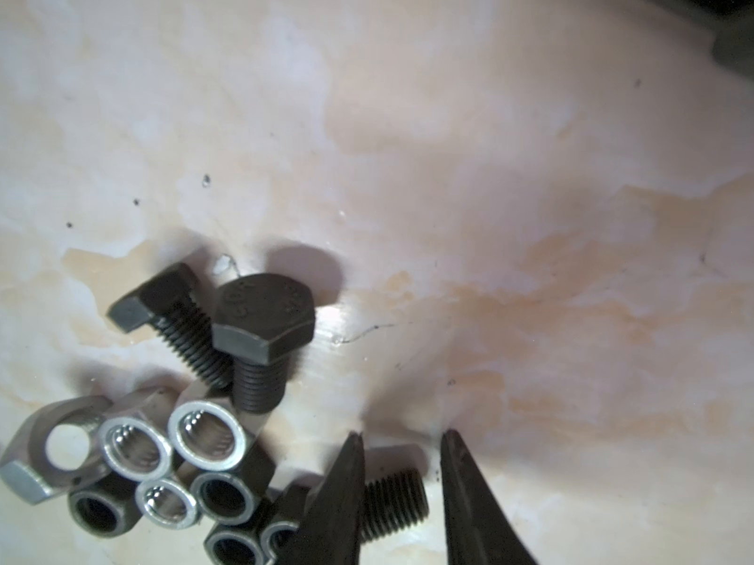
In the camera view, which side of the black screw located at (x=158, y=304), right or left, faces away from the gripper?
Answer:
left
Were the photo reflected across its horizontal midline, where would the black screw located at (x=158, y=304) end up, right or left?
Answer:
left
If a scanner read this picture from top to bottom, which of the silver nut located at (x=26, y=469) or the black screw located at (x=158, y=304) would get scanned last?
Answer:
the silver nut
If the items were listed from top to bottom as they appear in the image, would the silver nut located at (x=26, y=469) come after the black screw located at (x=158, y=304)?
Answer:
yes
